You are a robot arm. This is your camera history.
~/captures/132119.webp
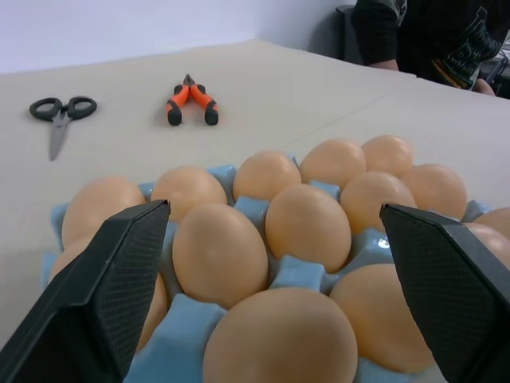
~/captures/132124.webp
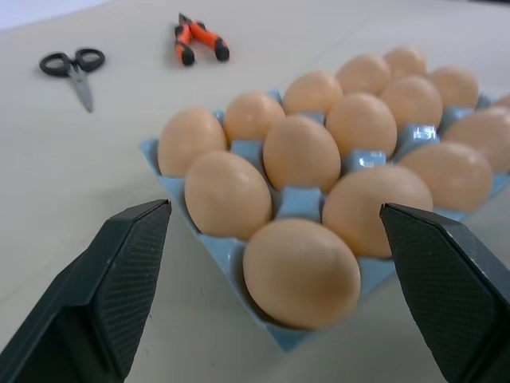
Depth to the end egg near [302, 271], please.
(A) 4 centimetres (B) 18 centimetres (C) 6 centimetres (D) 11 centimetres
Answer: (D) 11 centimetres
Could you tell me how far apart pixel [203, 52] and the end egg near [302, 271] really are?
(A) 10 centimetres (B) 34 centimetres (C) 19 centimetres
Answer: (B) 34 centimetres
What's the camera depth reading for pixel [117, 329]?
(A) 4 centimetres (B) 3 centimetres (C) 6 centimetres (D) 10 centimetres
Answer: (C) 6 centimetres
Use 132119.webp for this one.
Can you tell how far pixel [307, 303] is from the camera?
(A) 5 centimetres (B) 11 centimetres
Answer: (B) 11 centimetres
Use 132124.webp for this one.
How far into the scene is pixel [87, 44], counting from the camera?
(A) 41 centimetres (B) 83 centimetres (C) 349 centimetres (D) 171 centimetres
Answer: (A) 41 centimetres
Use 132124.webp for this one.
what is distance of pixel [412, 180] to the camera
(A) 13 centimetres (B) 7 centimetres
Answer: (A) 13 centimetres
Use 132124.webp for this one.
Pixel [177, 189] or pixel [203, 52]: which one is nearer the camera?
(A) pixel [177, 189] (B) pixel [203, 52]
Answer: (A) pixel [177, 189]
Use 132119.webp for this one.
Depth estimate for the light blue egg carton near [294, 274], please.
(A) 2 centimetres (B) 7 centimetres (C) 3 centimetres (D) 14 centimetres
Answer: (D) 14 centimetres
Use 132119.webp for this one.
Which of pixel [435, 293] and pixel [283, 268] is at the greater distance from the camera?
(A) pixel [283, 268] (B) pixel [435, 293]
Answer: (A) pixel [283, 268]
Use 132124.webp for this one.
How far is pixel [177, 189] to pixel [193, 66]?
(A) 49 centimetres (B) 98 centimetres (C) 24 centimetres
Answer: (C) 24 centimetres
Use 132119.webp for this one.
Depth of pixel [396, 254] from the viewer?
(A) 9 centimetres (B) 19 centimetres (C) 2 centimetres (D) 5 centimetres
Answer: (A) 9 centimetres
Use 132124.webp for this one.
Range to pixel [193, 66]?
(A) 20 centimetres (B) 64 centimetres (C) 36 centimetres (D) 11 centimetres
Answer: (C) 36 centimetres
